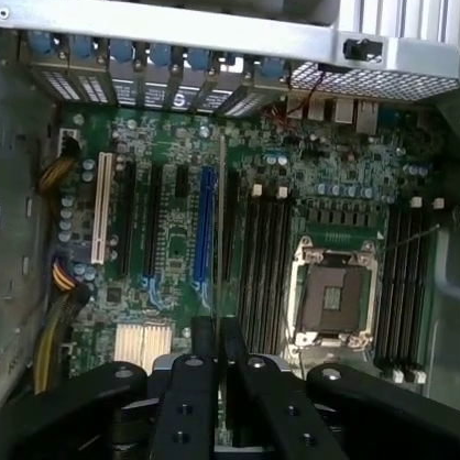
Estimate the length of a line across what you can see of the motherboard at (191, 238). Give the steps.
Real size ≈ 27.1 cm
Opposite edges: (58, 240), (385, 237)
Apparent size = √((385 - 58)² + (240 - 237)²) = 327 px
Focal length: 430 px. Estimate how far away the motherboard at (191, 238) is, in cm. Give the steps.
Distance from the camera = focal length · real size / apparent size = 430 · 27.1 / 327 = 35.6 cm
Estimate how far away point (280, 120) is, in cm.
35.4
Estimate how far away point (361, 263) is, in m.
0.364
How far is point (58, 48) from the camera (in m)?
0.229
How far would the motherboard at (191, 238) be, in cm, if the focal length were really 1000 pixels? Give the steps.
Distance from the camera = focal length · real size / apparent size = 1000 · 27.1 / 327 = 82.9 cm
